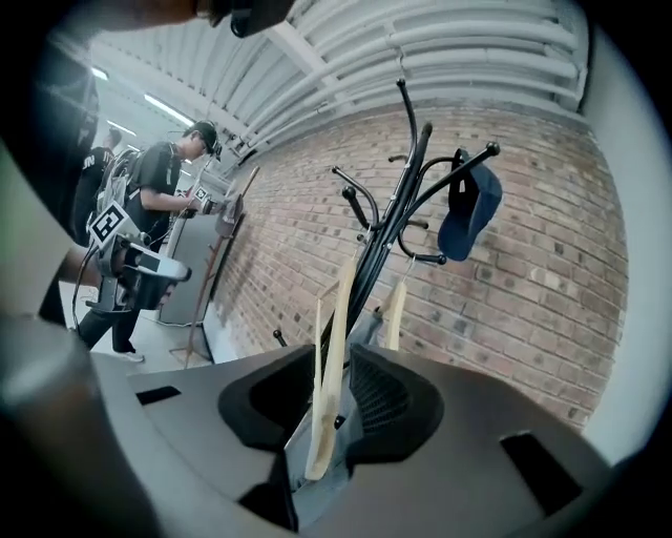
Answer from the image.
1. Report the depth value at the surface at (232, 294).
~127.6 cm
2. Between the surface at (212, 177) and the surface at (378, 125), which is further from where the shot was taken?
the surface at (212, 177)
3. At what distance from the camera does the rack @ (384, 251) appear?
~29.4 cm
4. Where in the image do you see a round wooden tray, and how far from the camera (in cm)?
I don't see a round wooden tray.
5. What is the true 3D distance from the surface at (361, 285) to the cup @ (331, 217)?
I can't find the cup in this picture.
